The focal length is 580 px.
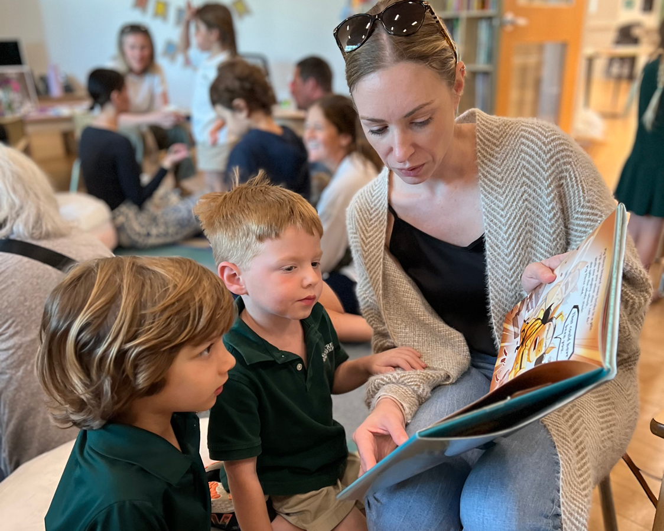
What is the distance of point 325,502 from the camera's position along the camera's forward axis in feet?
3.45

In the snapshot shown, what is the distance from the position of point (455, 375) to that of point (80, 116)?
4.32m

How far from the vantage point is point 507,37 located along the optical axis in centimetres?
379

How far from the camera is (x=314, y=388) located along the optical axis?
1053mm

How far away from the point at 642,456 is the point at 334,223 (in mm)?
1306

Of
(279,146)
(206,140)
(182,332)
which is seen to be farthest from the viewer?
(206,140)

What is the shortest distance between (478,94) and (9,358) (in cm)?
354

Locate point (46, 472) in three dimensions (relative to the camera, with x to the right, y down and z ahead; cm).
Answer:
(-59, 43, 119)

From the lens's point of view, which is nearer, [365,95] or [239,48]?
[365,95]

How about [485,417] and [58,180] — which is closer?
[485,417]

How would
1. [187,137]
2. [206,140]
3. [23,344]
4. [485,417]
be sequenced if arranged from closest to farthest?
[485,417] < [23,344] < [206,140] < [187,137]

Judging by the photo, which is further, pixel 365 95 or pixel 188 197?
pixel 188 197

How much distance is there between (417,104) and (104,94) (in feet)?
9.77

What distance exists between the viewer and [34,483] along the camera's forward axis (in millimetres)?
1168

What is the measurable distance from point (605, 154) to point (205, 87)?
12.3 ft

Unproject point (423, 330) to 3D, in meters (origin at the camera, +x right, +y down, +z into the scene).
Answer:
(0.19, 0.13, 1.19)

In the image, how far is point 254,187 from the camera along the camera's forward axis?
101 centimetres

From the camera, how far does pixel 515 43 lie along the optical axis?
12.6ft

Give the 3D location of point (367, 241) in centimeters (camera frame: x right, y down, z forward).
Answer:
(7, -5, 119)

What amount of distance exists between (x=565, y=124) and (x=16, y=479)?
4.11m

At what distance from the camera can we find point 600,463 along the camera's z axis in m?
0.93

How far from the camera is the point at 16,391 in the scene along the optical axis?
52.1 inches

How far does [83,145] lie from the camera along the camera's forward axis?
332 centimetres
